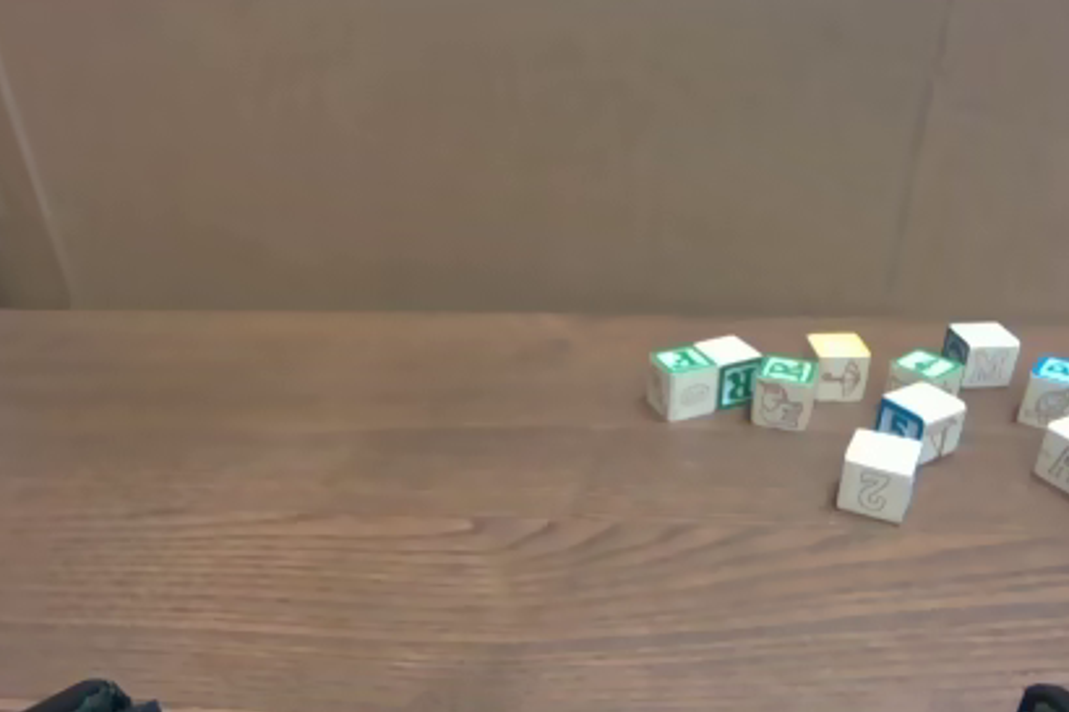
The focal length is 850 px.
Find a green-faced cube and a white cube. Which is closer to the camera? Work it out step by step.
Green-faced cube: at (783, 405), depth: about 46.2 cm
White cube: at (879, 460), depth: about 38.4 cm
Comparison: 38.4 < 46.2
Closer to the camera: white cube
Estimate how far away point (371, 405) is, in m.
0.507
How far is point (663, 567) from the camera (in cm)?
37.3
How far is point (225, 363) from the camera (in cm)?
56.5
